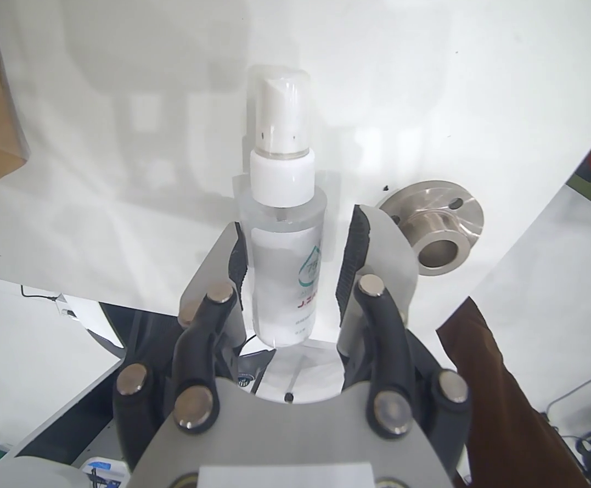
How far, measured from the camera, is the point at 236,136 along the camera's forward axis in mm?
120

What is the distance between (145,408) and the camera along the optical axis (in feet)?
0.209

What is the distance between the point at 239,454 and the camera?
0.052 metres

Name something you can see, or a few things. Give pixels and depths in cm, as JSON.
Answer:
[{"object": "table", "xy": [397, 59], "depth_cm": 9.4}, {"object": "spray bottle", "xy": [284, 257], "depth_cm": 11.2}]

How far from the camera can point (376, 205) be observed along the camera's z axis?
0.446 feet

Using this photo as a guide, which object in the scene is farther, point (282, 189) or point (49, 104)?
point (49, 104)

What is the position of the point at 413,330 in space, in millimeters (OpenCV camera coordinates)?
(89, 66, 201)

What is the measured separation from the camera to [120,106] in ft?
0.374

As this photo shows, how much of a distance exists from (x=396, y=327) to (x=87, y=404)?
2.435ft

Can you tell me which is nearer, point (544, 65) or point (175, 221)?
point (544, 65)

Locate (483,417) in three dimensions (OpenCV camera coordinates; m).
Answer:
(0.401, 0.373, 0.546)

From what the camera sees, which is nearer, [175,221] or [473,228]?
[473,228]

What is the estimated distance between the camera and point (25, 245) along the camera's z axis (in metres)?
0.173

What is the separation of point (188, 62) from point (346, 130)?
71 millimetres

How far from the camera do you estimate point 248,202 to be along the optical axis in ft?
0.374

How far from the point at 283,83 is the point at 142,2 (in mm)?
69

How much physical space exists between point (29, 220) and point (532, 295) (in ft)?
4.765

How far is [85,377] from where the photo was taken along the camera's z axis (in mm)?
1599
